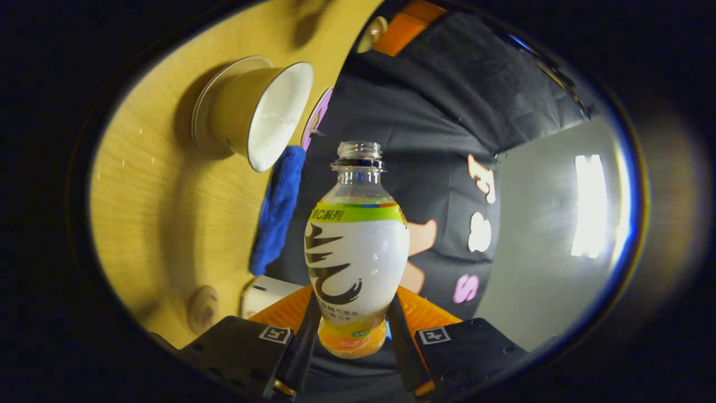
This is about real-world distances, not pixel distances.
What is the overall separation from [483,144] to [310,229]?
145.9 cm

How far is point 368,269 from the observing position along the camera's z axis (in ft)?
0.279

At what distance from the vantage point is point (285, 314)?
8.1cm

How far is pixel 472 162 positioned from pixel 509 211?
2.115ft

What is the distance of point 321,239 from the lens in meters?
0.089

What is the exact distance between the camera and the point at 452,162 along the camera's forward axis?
0.944m

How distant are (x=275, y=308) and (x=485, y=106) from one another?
4.307ft

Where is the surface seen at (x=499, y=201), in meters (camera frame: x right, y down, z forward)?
(1.066, -0.036, 1.051)

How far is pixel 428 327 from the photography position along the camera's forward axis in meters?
0.070

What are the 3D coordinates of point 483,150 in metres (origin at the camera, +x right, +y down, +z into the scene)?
(0.949, -0.474, 1.064)

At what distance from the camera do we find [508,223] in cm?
108.7

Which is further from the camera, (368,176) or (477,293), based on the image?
(477,293)

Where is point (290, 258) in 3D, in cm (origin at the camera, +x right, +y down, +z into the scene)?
(-25.6, 22.8, 62.2)

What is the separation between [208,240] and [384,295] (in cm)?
25.7

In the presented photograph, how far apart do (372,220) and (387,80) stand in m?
1.018

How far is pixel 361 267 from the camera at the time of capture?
0.277 feet

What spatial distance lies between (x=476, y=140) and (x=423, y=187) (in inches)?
28.43

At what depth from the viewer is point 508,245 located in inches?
39.93

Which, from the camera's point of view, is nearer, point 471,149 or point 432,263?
point 432,263

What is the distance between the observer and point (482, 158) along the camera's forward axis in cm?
105.5

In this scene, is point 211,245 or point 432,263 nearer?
point 211,245

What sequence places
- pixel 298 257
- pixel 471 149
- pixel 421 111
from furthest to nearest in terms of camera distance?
pixel 471 149
pixel 421 111
pixel 298 257

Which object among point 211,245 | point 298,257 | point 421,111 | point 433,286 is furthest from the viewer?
point 421,111
